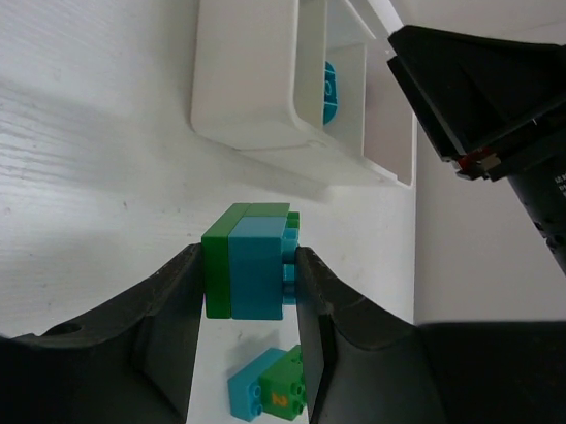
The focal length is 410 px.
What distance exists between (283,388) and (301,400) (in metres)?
0.021

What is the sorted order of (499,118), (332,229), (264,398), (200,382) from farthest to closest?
(332,229), (264,398), (200,382), (499,118)

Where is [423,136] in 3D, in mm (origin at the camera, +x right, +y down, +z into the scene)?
(298, -160, 861)

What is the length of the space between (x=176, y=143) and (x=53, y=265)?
0.114 metres

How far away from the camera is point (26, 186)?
19.4 cm

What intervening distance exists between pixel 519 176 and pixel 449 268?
2.038ft

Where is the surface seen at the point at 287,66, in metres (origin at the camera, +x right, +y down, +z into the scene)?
(0.003, -0.082, 0.228)

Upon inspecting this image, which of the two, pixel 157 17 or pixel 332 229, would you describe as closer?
pixel 157 17

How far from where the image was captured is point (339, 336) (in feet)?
0.227

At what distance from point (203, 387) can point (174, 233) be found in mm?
120

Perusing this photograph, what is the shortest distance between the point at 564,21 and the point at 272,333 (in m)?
0.789

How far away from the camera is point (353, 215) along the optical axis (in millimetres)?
545

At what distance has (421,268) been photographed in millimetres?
839

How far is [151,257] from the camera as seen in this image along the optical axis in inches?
10.20

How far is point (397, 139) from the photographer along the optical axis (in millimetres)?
456

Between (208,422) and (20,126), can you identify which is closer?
(20,126)

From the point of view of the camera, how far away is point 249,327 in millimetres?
347

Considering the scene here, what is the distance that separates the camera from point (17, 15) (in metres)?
0.192

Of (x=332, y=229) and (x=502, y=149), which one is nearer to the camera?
(x=502, y=149)

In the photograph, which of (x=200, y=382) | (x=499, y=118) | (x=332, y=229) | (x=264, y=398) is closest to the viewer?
(x=499, y=118)

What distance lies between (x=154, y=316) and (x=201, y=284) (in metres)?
0.052

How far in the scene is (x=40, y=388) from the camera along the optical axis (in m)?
0.045

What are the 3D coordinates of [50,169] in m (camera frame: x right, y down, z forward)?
(-0.121, -0.022, 0.205)
